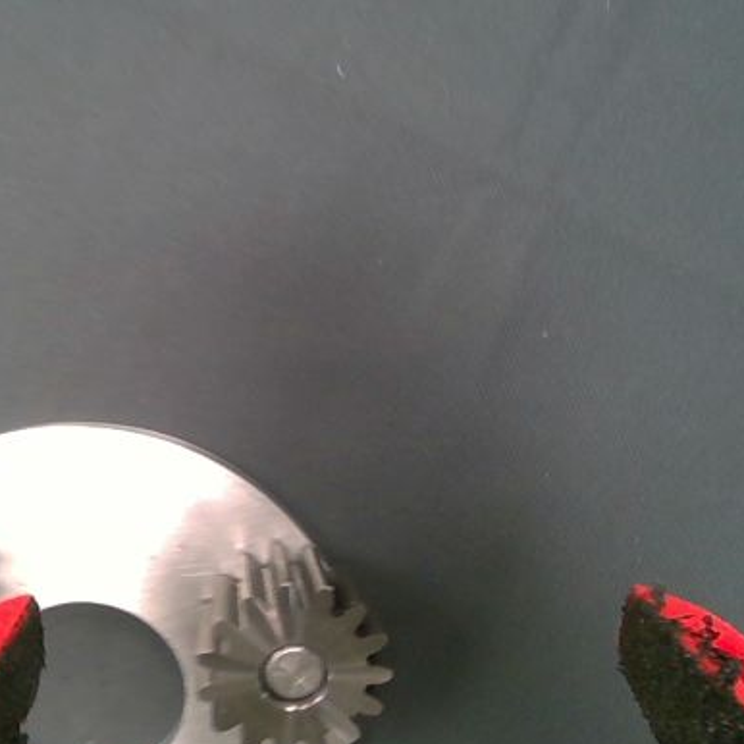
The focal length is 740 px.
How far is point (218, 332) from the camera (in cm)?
17.8
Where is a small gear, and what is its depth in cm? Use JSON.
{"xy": [286, 652], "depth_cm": 15.4}
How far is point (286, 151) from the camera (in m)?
0.174
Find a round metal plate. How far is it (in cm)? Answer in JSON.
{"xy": [118, 517], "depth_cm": 17.6}
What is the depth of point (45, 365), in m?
0.176
